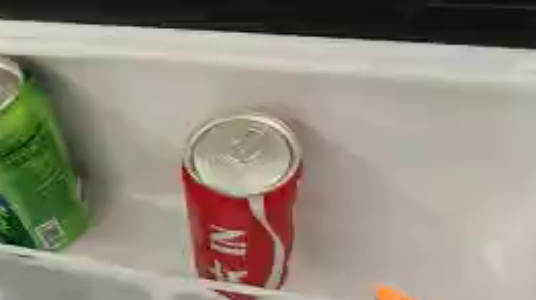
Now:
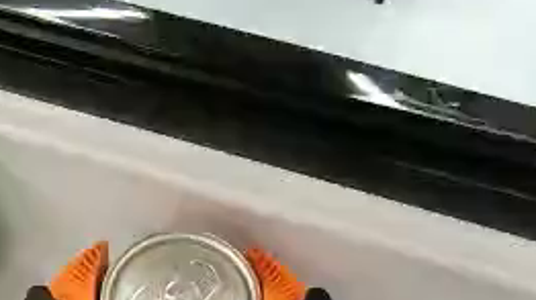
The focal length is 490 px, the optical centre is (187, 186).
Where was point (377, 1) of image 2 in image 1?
out of view
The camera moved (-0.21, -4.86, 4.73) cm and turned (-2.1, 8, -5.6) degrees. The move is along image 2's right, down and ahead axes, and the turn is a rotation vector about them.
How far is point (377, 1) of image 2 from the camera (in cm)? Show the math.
Same point in image 1: out of view, so can't triangulate
Depth: about 164.8 cm
